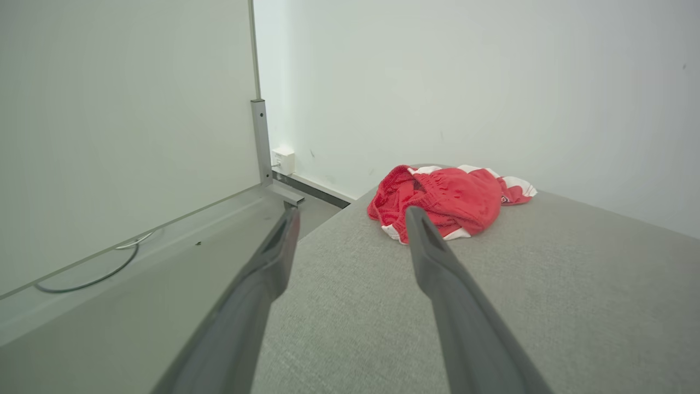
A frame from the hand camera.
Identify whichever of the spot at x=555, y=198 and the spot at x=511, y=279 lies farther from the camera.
The spot at x=555, y=198
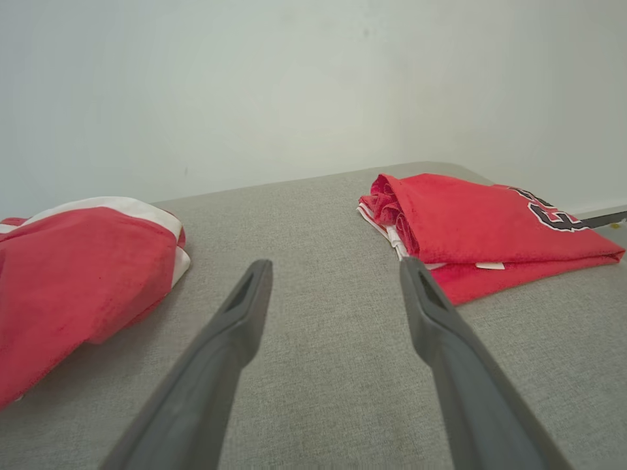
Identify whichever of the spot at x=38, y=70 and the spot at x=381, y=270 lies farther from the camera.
The spot at x=38, y=70
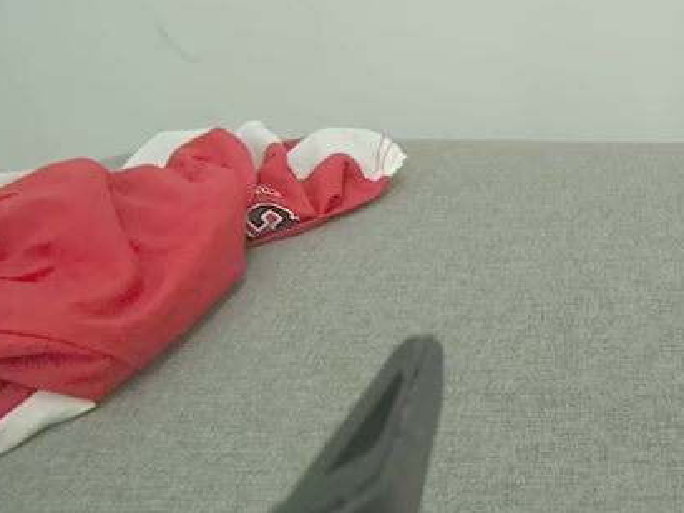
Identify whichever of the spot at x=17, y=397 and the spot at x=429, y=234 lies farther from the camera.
The spot at x=429, y=234
